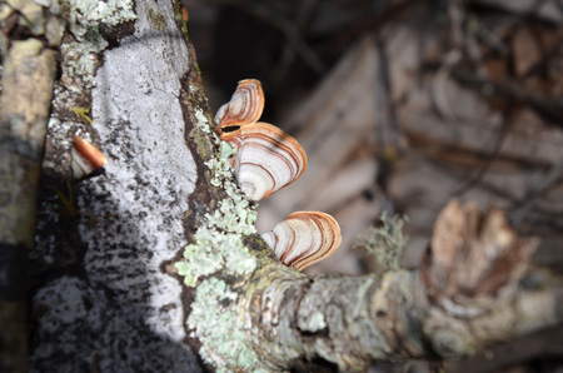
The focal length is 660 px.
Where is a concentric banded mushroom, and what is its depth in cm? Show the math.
Location: (264, 159)
Opposite edges: (232, 132), (292, 182)
Size in the image = sqrt((292 - 232)^2 + (182 - 132)^2) = 78 px
Real size: about 2.0 cm
Depth = focal length * real size / size in the image = 660 * 2.0 / 78 = 16.9 cm
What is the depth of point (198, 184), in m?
0.158
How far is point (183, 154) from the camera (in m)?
0.158
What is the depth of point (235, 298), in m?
0.150
